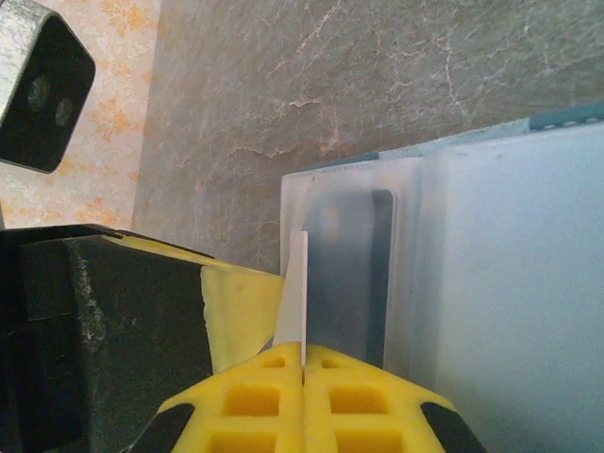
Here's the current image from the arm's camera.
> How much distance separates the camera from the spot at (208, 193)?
Estimated at 9.5 inches.
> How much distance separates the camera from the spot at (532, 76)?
Estimated at 3.1 inches.
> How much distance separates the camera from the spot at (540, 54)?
Estimated at 3.1 inches.
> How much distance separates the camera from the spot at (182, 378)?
Estimated at 4.1 inches.
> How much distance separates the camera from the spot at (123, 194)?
Estimated at 21.5 inches.
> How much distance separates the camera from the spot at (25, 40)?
Estimated at 3.5 inches.
